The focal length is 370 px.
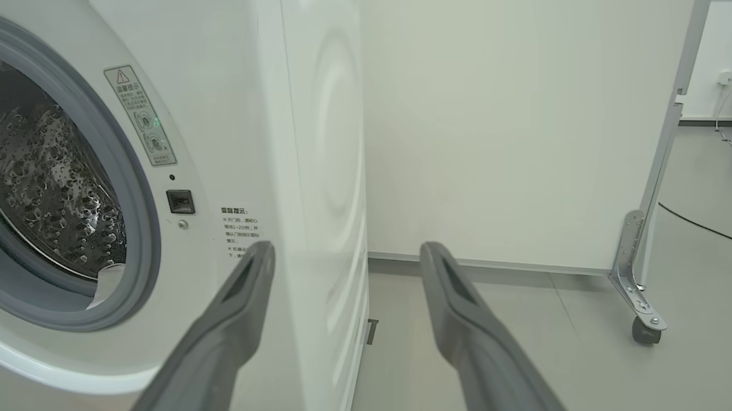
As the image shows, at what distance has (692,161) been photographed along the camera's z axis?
2155 mm

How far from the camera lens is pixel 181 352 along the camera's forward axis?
0.067 meters

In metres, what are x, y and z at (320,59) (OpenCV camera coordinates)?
(-0.047, -0.142, 0.378)

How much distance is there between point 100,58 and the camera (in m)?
0.270

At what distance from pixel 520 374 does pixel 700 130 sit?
364.6 centimetres

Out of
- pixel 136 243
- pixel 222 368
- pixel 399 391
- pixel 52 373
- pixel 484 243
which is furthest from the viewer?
pixel 484 243

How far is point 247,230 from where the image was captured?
285 millimetres

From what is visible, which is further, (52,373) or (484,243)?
(484,243)

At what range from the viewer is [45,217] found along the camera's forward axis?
1.513 feet

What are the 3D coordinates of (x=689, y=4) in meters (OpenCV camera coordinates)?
(0.577, -0.360, 0.733)

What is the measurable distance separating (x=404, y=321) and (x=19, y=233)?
73.2 cm

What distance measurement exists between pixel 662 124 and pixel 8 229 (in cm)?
114.3

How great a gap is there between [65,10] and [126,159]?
111 mm

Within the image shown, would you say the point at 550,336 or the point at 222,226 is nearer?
the point at 222,226

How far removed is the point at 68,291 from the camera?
17.41 inches

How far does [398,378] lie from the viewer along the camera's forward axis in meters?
0.700

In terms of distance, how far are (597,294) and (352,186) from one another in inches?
28.87

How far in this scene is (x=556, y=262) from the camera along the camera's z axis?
933mm

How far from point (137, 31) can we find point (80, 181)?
0.980ft

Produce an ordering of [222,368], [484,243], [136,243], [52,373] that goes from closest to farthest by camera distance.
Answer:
[222,368], [136,243], [52,373], [484,243]

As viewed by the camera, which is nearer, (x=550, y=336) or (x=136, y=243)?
(x=136, y=243)

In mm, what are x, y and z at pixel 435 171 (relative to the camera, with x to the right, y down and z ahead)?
(154, -77, 894)

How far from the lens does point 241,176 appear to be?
0.890 feet
